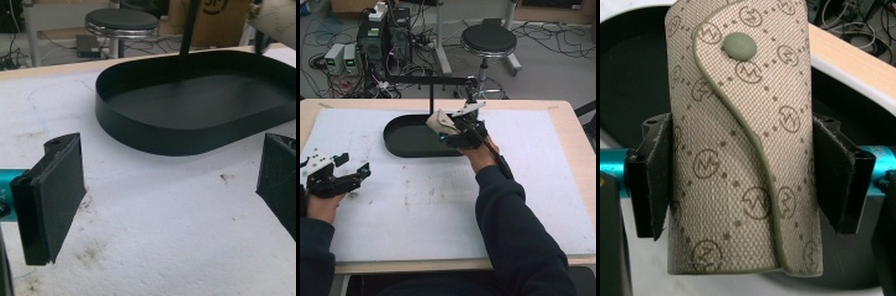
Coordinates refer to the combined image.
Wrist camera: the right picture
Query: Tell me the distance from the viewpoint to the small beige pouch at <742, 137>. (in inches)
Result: 3.4 in from the camera.
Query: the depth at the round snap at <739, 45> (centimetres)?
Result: The depth is 9.0 cm.
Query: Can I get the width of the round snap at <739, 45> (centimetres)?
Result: 1.1 cm wide.
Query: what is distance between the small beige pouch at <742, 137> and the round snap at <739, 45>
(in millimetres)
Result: It comes to 31 mm.
